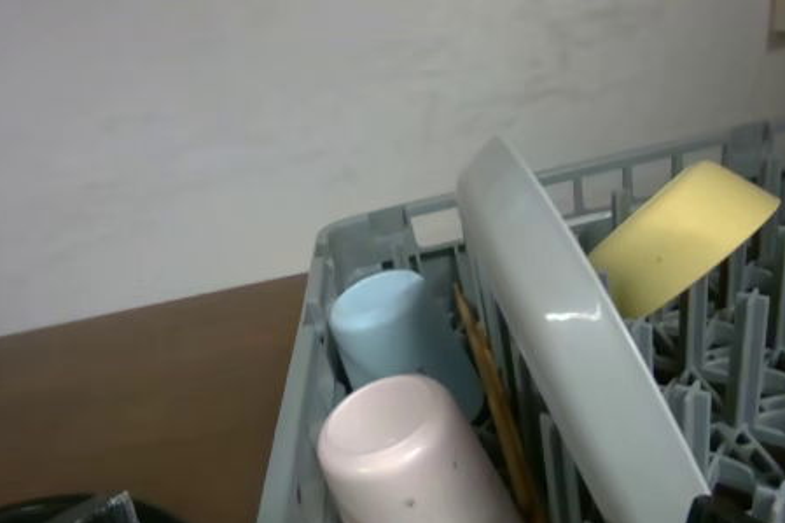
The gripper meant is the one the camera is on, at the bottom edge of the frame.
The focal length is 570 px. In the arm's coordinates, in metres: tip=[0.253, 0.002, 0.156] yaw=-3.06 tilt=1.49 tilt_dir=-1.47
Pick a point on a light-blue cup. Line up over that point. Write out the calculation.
Light-blue cup: at (395, 334)
Spot straight below the gripper: below the image
Gap right in the image ≈ -0.026 m
Gap up in the image ≈ 0.188 m
Image right, in the arm's axes = (cos(yaw), sin(yaw)) = (cos(-3.06), sin(-3.06)) = (-0.997, -0.082)
Image up, in the arm's axes = (-sin(yaw), cos(yaw)) = (0.082, -0.997)
Move = gap right × image right + gap up × image up = -0.026 × (-0.997, -0.082) + 0.188 × (0.082, -0.997) = (0.041, -0.185) m
New position = tip + move = (0.253, 0.002) + (0.041, -0.185) = (0.294, -0.183) m
Length of the move = √(0.041² + (-0.185)²) = 0.189 m
Lined up to begin with (within 0.02 m)? 0.189 ≥ 0.02, so no
